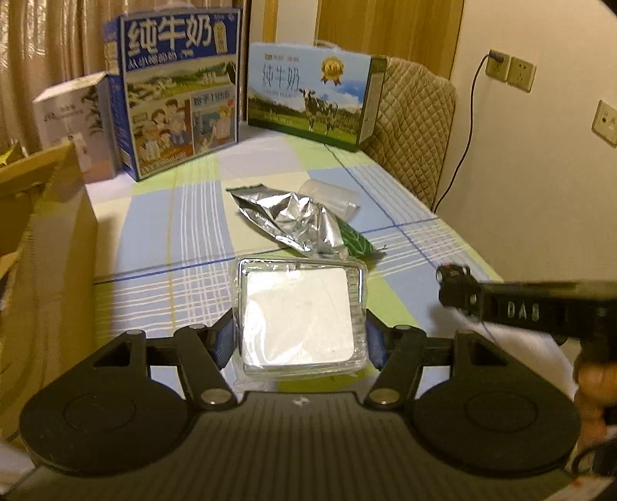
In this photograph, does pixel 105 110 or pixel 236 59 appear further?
pixel 236 59

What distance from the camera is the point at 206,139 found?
1.596 feet

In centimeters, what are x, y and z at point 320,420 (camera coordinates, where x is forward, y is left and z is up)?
(5.3, -0.4, -3.8)

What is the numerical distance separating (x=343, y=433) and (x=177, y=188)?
43.5 centimetres

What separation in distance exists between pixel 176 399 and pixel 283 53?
61.4 centimetres

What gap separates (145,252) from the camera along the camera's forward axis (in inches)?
12.09

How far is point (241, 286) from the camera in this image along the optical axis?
140mm

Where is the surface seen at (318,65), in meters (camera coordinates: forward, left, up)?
(0.482, -0.032, 0.346)

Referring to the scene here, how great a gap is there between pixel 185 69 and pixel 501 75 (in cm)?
82.7

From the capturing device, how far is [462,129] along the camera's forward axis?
793 mm

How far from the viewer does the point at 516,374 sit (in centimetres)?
5.6

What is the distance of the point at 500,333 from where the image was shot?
9.96 inches

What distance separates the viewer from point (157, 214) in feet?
1.19

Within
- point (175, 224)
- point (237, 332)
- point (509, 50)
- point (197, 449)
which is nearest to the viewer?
point (197, 449)

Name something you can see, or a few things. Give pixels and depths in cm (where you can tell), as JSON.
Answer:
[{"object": "clear plastic box", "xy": [301, 316]}, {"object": "checked tablecloth", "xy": [154, 231], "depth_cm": 33.6}, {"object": "cardboard box", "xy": [46, 250]}]

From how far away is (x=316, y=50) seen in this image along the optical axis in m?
0.47

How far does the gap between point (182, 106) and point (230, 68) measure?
114 millimetres

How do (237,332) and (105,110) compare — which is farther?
(105,110)
